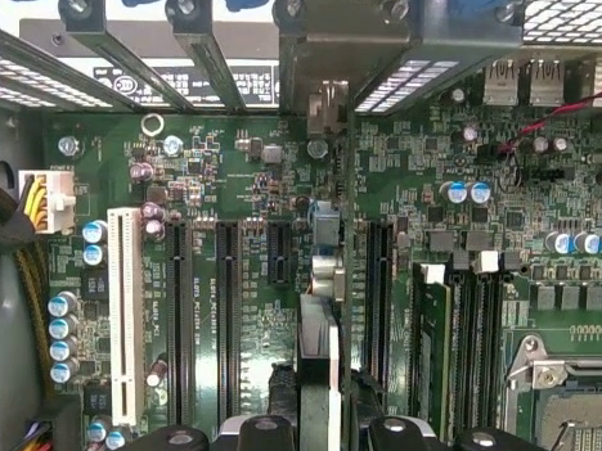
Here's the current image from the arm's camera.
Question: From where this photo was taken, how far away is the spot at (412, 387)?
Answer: Around 21.4 cm

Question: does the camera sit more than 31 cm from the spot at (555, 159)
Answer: No

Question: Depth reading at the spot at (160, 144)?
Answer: Around 20.5 cm

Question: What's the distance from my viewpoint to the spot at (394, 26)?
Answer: Around 9.8 cm

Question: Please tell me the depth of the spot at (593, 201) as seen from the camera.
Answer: Around 21.3 cm

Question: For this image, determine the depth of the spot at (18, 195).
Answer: Around 19.4 cm

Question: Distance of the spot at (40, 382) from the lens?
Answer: Around 21.2 cm

